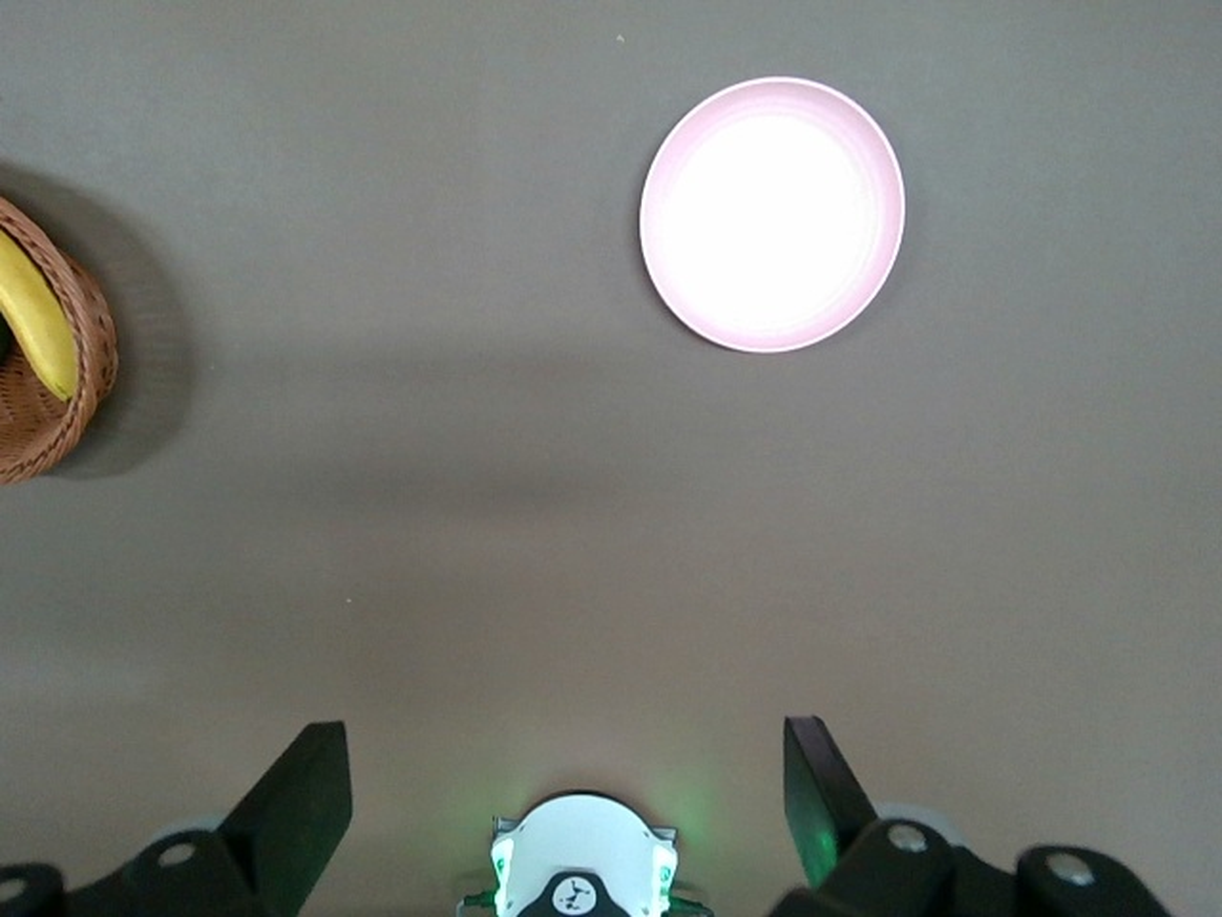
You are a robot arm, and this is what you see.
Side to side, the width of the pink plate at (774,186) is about 20 cm.
